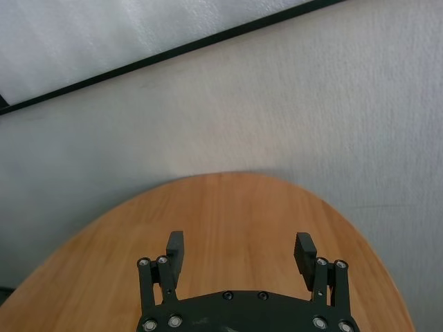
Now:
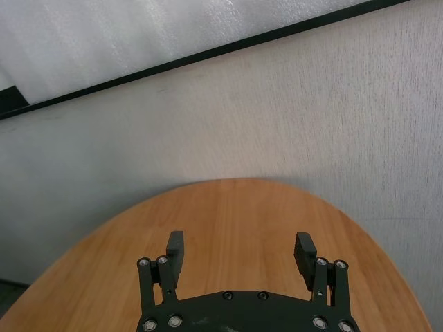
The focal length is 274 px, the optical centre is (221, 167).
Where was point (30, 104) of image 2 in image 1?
[10, 104]
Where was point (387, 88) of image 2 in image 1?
[363, 78]
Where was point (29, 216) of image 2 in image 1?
[17, 220]
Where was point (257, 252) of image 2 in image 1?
[242, 244]
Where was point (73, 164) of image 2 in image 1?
[58, 165]
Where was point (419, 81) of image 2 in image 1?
[393, 70]
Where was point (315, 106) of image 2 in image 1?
[294, 98]
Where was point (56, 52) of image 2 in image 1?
[33, 51]
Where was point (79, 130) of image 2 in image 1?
[63, 130]
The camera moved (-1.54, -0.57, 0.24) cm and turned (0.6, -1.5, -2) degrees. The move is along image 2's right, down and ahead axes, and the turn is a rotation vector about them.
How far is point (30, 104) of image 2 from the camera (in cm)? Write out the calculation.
Match in image 1: (10, 104)
Lens distortion: small
Without the rotation = (10, 104) rotated by (-0.6, 1.5, 2) degrees = (24, 101)
Shift in x = 24 - 30 = -6 px, too small to triangulate
Depth ≈ 58.4 cm
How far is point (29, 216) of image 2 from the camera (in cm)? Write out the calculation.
Match in image 1: (17, 220)
Lens distortion: small
Without the rotation = (17, 220) rotated by (-0.6, 1.5, 2) degrees = (26, 215)
Shift in x = 26 - 29 = -3 px, too small to triangulate
Depth ≈ 100.8 cm
